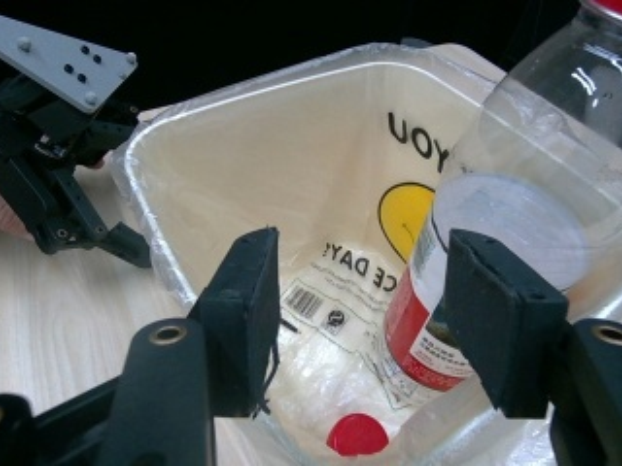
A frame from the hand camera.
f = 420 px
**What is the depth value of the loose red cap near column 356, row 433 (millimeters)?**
227 mm.

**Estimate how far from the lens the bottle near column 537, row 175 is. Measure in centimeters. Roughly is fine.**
12 cm.

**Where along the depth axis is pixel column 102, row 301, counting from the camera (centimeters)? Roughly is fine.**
28 cm.

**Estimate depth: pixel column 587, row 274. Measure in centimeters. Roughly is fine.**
15 cm.

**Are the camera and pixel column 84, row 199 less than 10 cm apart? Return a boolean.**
False

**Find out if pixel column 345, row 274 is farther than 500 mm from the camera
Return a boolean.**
False

